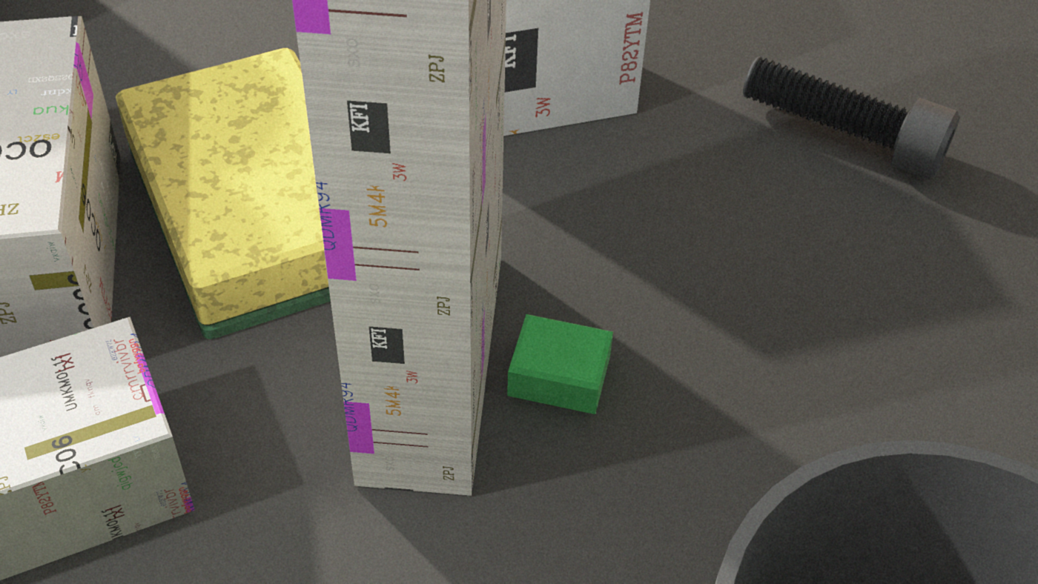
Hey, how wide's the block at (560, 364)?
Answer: 2.7cm.
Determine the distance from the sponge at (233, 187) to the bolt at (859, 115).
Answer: 21.3cm.
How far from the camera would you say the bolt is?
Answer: 45.5cm.
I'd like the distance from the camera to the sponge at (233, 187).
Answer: 41.0cm.
